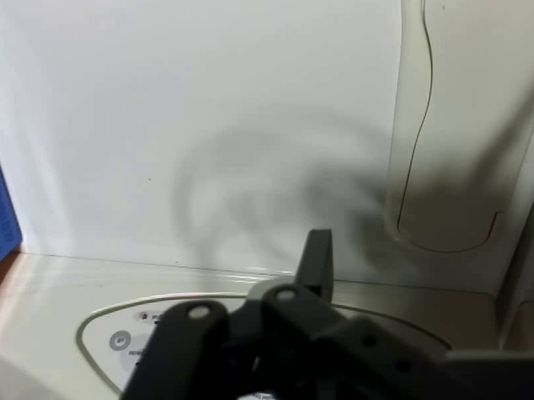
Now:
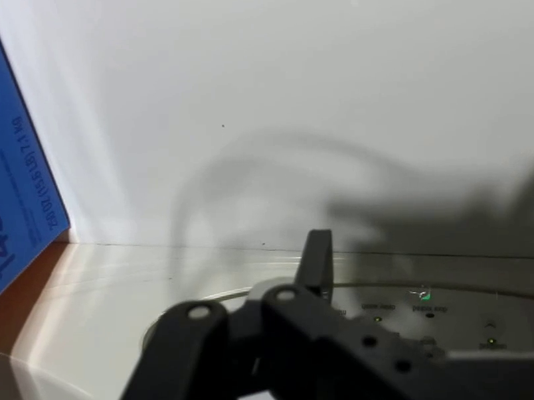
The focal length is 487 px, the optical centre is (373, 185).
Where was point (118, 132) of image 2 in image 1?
[68, 177]
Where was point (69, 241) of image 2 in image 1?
[20, 252]
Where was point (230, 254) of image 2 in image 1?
[152, 268]
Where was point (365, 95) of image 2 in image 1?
[255, 167]
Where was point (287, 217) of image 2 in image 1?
[196, 245]
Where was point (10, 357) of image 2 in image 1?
out of view
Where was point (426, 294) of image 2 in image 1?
hidden
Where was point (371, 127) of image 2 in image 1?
[259, 188]
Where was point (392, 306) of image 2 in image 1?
hidden
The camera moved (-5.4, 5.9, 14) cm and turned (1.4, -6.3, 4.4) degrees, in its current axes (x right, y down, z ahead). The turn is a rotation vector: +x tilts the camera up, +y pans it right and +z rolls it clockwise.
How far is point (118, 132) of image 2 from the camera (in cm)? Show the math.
Match in image 1: (68, 177)
Lens distortion: small
Without the rotation = (68, 177) rotated by (-1.4, 6.3, -4.4) degrees = (139, 209)
Parallax in y = 209 − 132 = 77 px
Pixels from centre = 209 − 185 = 24 px
Depth = (focal length × move down − pixels from centre × move ahead) / parallax = (487 × 5.9 − 24 × 14) / 77 = (2873.3 − 336) / 77 = 2537.3 / 77 = 33.0 cm
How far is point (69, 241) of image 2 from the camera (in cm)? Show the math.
Match in image 1: (20, 252)
Lens distortion: small
Without the rotation = (20, 252) rotated by (-1.4, 6.3, -4.4) degrees = (101, 282)
Parallax in y = 282 − 241 = 41 px
Pixels from centre = 282 − 185 = 97 px
Depth = (focal length × move down − pixels from centre × move ahead) / parallax = (487 × 5.9 − 97 × 14) / 41 = (2873.3 − 1358) / 41 = 1515.3 / 41 = 37.0 cm
